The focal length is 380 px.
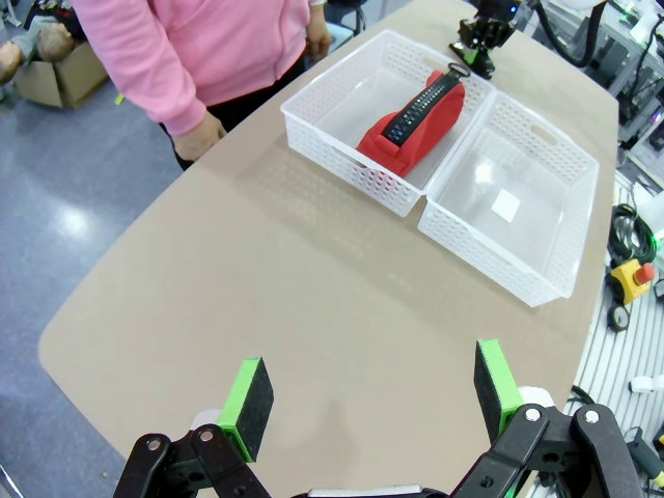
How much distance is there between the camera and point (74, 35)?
4.589ft

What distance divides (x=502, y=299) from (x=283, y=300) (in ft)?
0.921

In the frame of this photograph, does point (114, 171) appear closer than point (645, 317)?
No

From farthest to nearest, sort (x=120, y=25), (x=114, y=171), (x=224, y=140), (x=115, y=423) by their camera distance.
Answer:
1. (x=114, y=171)
2. (x=224, y=140)
3. (x=120, y=25)
4. (x=115, y=423)

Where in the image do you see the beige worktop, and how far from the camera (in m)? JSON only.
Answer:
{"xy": [312, 301], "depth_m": 0.427}

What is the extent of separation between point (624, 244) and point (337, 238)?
27.58 inches

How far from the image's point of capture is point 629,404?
544 millimetres

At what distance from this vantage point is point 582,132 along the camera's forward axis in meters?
0.649

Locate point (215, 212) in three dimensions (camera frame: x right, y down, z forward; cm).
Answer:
(-15.0, -5.4, 46.0)

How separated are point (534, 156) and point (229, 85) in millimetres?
557

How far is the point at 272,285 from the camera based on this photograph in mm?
429

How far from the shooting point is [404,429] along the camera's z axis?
0.377 meters

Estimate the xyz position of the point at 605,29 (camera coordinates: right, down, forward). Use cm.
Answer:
(138.2, -114.6, 129.2)

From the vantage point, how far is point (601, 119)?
0.689 m

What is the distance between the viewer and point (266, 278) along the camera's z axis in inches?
17.02

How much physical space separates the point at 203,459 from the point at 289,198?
1.369 ft

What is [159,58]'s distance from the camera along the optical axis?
17.22 inches
